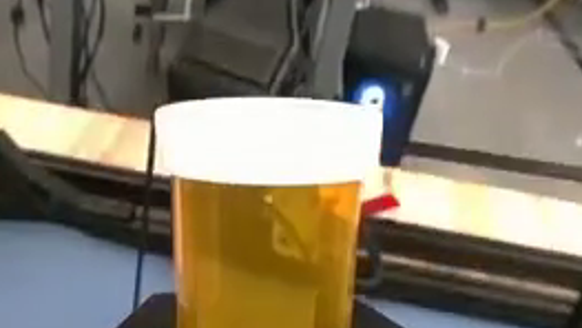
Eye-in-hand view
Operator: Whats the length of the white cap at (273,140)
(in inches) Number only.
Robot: 1.0
